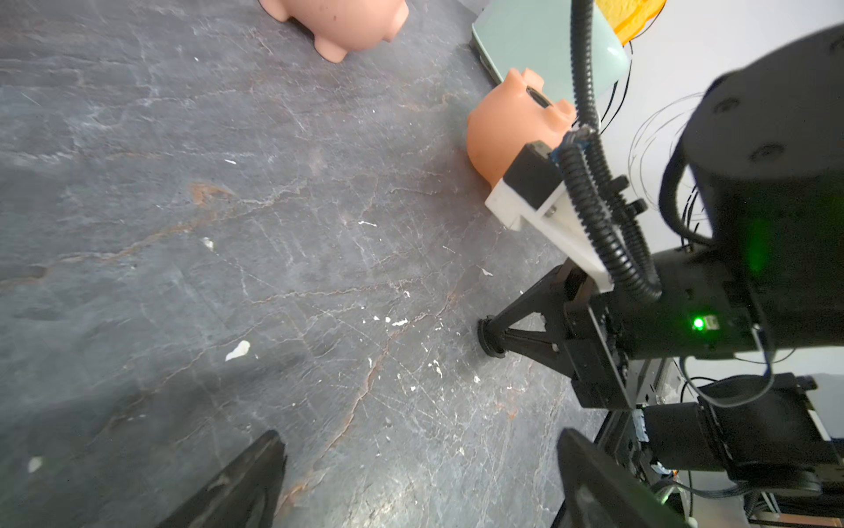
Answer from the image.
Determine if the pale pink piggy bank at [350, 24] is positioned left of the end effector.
yes

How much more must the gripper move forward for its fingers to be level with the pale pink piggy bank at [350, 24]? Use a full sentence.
Measured along the approach axis, the fingertips are short of the pale pink piggy bank at [350, 24] by 22.8 centimeters.

